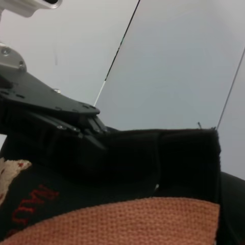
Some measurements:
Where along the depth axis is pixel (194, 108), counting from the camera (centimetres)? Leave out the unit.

67.9

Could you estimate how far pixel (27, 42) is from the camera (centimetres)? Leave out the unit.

76.3

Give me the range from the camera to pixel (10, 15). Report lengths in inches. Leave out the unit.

28.6

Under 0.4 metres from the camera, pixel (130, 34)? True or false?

false

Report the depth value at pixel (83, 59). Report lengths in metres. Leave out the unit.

0.864

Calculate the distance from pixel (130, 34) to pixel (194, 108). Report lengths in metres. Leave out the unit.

0.357

